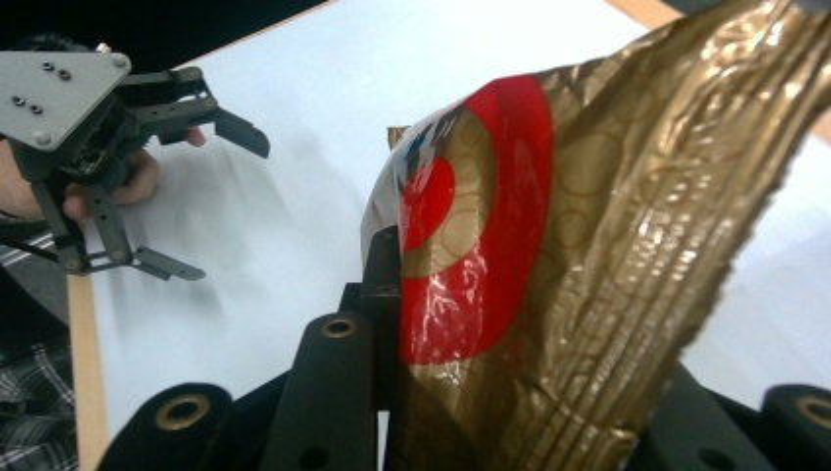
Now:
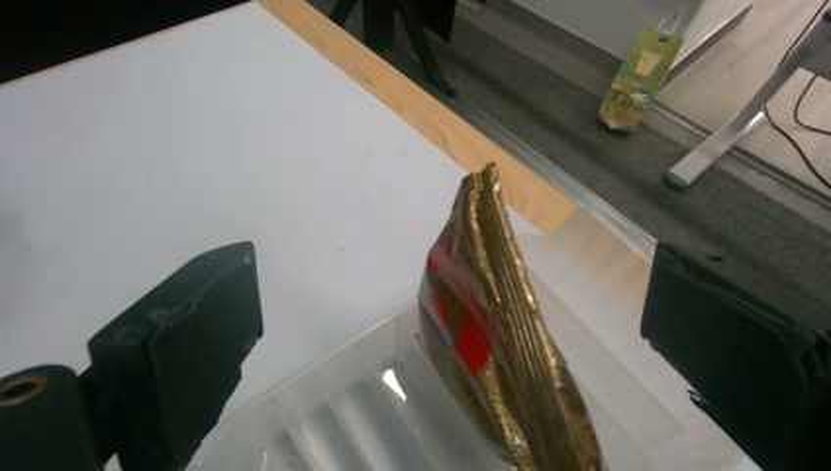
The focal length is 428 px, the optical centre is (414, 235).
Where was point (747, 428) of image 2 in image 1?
on the gripper
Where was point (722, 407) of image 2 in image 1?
on the gripper
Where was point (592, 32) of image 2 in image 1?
out of view
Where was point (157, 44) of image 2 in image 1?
out of view
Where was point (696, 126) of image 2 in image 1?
out of view
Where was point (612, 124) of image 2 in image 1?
out of view
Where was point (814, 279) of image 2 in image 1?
out of view
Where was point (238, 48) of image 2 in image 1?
out of view
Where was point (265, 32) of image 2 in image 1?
out of view
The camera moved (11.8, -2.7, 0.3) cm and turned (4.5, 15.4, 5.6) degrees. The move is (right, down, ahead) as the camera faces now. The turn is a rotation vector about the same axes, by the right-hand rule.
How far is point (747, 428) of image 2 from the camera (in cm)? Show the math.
In image 1: it moves with the camera, so can't triangulate
Depth ≈ 6.7 cm
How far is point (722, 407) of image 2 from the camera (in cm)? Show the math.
In image 1: it moves with the camera, so can't triangulate
Depth ≈ 7.2 cm
